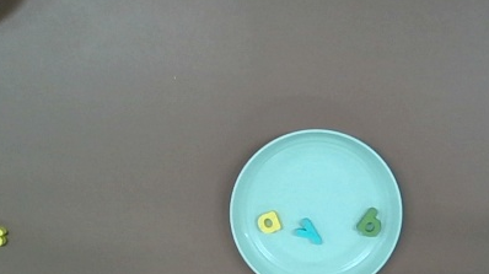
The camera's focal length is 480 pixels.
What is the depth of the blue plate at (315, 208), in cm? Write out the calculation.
Physical size ≈ 19.9 cm
Opposite edges: (230, 212), (402, 212)
Size in the image = 402 − 230 = 172 px
Depth = focal length × physical size ÷ size in the image = 480 × 19.9 ÷ 172 = 55.5 cm
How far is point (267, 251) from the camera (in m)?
0.576
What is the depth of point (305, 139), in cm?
54.3
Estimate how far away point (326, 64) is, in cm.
53.9
